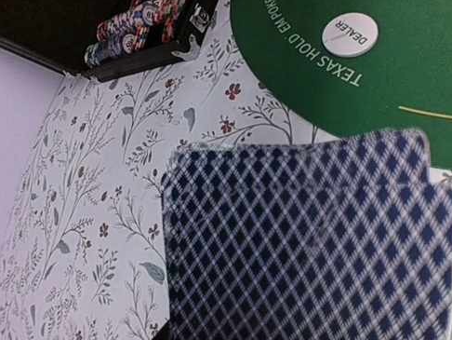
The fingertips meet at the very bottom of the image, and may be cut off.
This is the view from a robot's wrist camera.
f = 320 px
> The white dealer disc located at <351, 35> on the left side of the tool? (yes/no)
no
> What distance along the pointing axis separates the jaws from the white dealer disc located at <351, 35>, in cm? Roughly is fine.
about 20 centimetres
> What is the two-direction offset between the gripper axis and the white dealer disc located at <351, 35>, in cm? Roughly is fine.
7 centimetres to the right, 9 centimetres up
